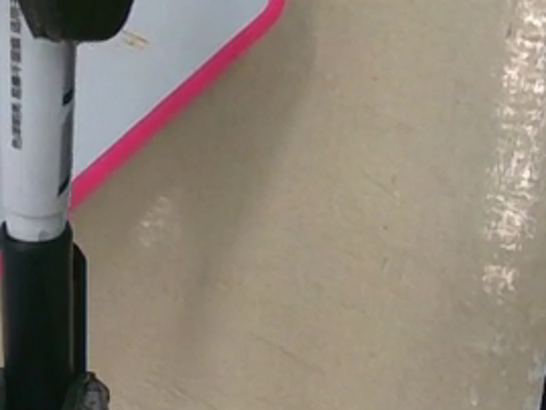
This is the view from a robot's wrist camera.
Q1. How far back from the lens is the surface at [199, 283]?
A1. around 0.339 m

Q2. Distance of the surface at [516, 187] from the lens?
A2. around 0.348 m

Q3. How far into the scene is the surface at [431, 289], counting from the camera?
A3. around 0.344 m

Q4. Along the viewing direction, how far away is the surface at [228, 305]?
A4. around 0.339 m

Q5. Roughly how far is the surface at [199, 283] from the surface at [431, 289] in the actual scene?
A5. around 0.086 m

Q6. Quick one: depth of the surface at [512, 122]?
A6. around 0.349 m

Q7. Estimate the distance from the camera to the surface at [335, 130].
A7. around 0.345 m

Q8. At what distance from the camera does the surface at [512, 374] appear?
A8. around 0.344 m

